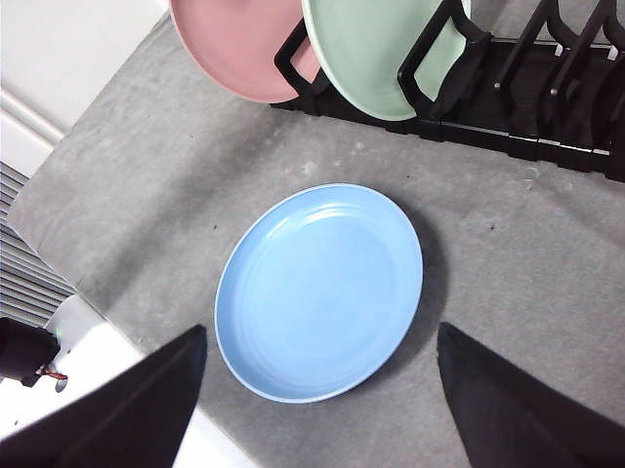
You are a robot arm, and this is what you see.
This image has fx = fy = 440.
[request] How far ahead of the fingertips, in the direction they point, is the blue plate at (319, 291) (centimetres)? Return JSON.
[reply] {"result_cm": 24.3}
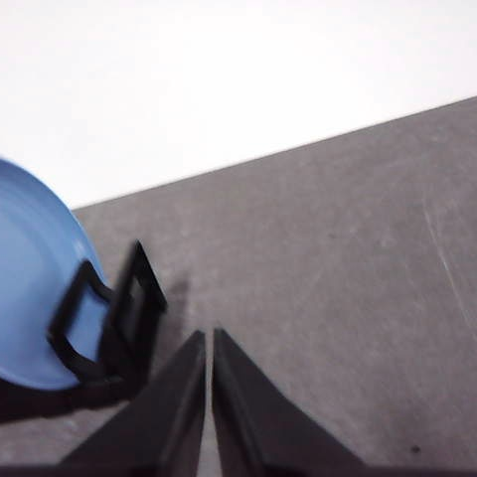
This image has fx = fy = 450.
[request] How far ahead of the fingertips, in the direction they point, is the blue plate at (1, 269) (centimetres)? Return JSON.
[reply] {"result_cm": 22.9}
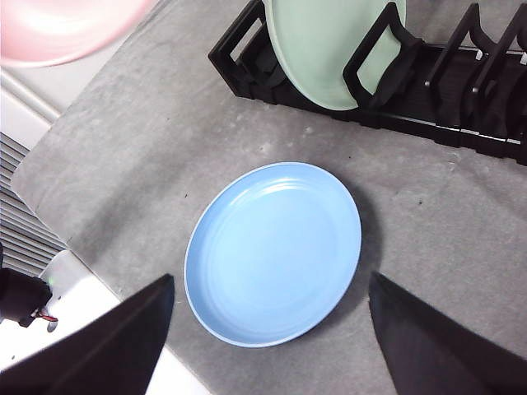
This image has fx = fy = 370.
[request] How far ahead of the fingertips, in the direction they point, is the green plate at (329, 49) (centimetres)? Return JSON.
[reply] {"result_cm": 33.0}
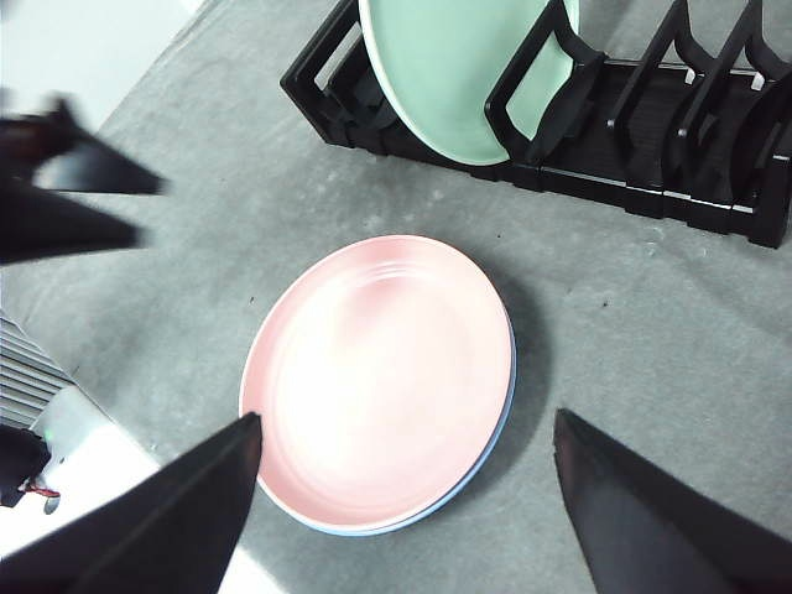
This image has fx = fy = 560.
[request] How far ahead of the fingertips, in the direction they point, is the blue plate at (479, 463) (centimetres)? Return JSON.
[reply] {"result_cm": 15.5}
